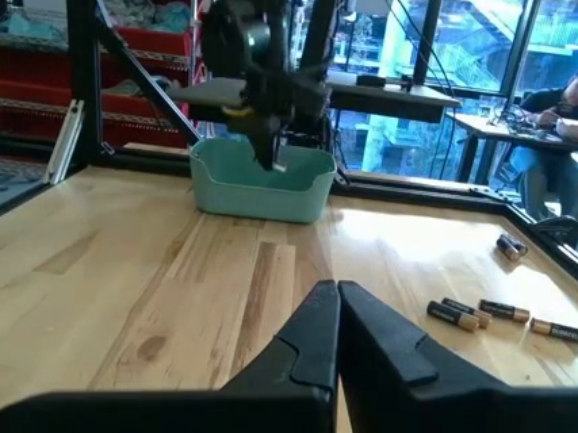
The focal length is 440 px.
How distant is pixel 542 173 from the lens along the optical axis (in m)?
2.647

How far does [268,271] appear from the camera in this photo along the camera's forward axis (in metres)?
0.479

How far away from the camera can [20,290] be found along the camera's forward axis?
0.395 m

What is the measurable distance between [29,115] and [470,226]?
2224 mm

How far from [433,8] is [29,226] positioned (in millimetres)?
1377

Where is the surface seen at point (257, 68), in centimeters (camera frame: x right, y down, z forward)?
(-3.6, -17.1, 51.0)

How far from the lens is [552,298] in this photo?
497 mm

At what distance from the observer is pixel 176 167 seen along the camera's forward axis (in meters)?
0.751

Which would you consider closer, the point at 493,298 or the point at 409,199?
the point at 493,298

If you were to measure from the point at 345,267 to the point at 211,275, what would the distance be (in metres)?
0.156

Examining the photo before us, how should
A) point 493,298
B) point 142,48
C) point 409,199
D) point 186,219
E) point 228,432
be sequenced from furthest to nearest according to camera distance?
point 142,48 > point 409,199 > point 186,219 > point 493,298 > point 228,432

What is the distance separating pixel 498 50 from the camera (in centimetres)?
344.3

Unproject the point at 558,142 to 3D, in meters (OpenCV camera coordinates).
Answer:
(1.441, -0.395, 2.303)

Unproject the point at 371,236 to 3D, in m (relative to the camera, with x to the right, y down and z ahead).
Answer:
(0.115, 0.027, 0.606)

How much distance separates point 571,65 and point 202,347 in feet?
13.348

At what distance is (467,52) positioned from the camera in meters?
3.468

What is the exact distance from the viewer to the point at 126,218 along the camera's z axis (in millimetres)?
565

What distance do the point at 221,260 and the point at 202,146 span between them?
243 millimetres

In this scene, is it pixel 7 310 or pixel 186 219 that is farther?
pixel 186 219

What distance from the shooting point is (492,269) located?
548mm

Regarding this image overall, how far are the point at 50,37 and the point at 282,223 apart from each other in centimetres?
217.5

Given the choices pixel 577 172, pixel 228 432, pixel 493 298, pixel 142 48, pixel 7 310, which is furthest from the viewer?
pixel 577 172

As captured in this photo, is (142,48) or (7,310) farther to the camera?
(142,48)
